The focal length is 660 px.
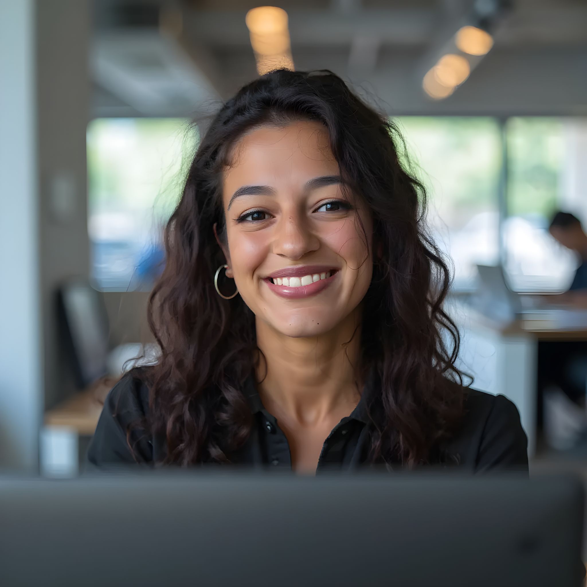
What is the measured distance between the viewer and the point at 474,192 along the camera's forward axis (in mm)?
7801

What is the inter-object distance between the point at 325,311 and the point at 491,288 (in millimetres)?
3278

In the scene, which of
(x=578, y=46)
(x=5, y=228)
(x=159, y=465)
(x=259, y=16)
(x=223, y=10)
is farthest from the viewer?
(x=578, y=46)

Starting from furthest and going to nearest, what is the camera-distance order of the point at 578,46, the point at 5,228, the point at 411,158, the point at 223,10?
the point at 578,46 > the point at 223,10 > the point at 5,228 > the point at 411,158

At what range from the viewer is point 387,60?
25.6ft

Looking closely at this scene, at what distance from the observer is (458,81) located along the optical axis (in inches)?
260

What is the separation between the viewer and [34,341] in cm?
232

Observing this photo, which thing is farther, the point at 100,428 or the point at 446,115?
the point at 446,115

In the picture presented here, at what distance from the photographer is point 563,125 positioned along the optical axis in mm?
7652

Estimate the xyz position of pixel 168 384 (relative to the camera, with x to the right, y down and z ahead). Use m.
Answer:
(-0.24, 0.17, 1.26)

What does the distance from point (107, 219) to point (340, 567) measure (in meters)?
8.22

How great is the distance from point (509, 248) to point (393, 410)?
6.97 meters

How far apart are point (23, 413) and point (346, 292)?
1.63m

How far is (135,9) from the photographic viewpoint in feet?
16.8

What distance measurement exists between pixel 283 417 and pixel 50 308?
148 cm

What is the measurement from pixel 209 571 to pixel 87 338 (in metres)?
2.24

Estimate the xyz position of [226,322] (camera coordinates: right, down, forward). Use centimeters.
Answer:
(-14, 6, 138)

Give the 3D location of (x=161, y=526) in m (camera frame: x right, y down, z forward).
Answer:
(-0.09, 0.16, 0.44)

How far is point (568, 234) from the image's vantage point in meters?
4.94

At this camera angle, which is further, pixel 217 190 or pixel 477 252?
pixel 477 252

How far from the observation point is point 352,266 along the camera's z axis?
3.81 feet

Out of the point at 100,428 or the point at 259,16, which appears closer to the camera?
the point at 100,428

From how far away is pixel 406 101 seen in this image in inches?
306
